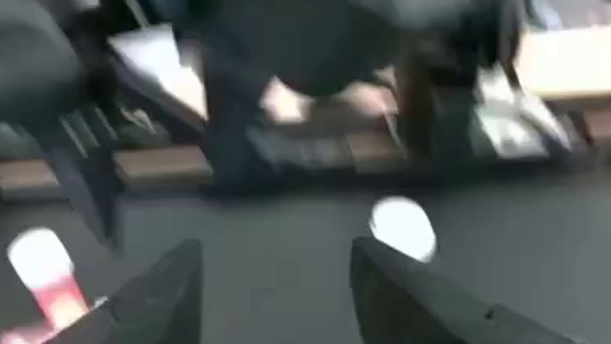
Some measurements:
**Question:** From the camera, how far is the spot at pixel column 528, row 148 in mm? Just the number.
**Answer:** 387

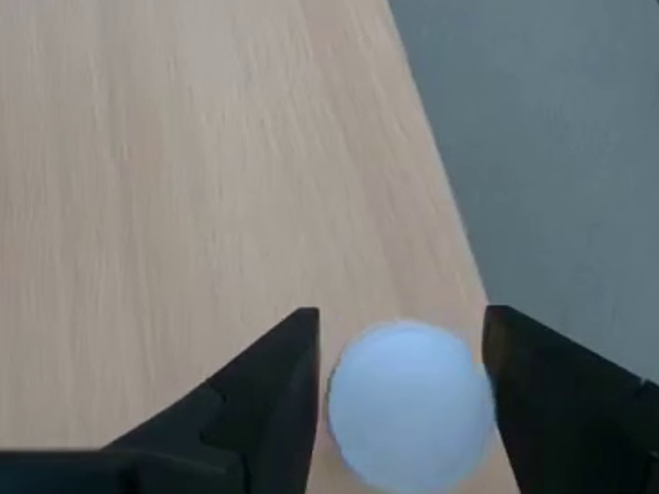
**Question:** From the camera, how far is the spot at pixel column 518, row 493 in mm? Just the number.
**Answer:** 148

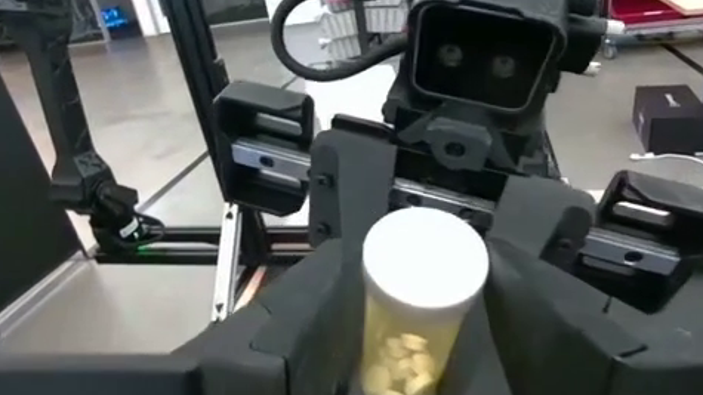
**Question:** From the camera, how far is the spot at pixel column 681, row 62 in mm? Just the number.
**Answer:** 3515

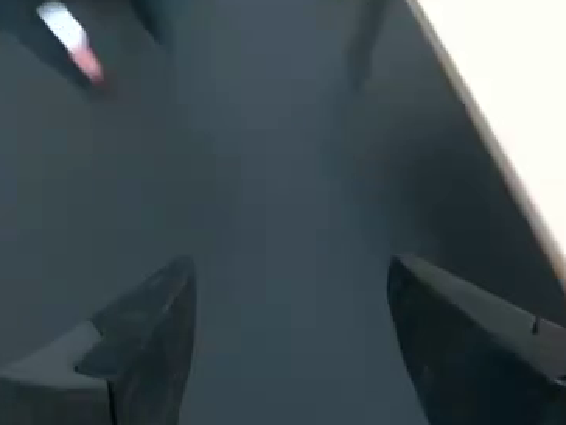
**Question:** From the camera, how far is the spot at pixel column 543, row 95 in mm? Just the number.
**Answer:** 282

